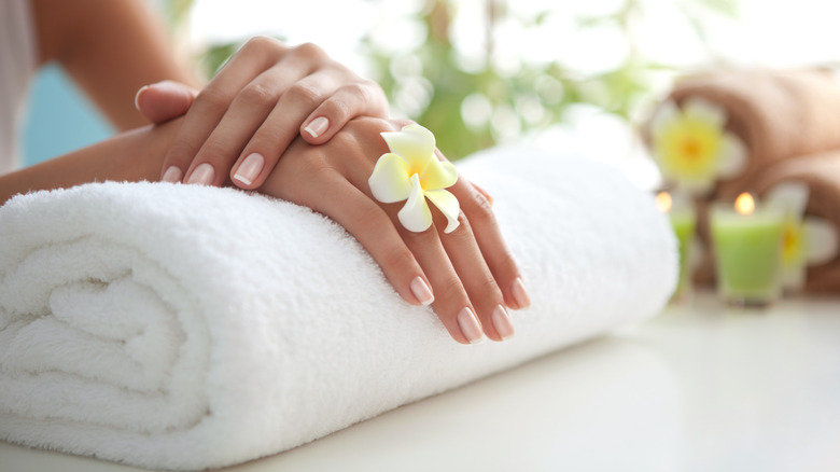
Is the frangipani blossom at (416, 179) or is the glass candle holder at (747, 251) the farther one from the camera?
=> the glass candle holder
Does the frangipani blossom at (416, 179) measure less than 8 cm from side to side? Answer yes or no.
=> yes
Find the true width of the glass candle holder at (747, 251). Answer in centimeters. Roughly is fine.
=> 5 cm
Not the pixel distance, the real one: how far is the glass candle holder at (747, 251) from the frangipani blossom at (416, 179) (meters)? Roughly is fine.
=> 0.38 m
